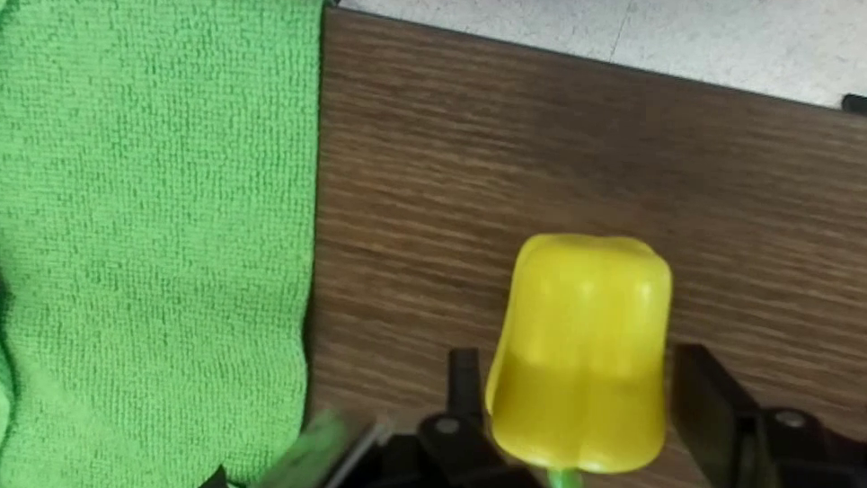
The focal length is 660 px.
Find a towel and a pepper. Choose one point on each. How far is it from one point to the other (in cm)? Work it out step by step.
Towel: pixel (149, 217), depth: about 21.3 cm
Pepper: pixel (585, 324), depth: about 15.9 cm
Gap across the image: about 13.6 cm
Depth gap = 21.3 - 15.9 = 5.4 cm
Straight-line distance = sqrt(gap across the image^2 + depth gap^2) = sqrt(13.6^2 + 5.4^2) = 14.6 cm
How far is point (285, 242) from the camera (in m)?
0.21
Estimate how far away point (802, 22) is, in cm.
79.5
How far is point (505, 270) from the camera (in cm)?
20.1
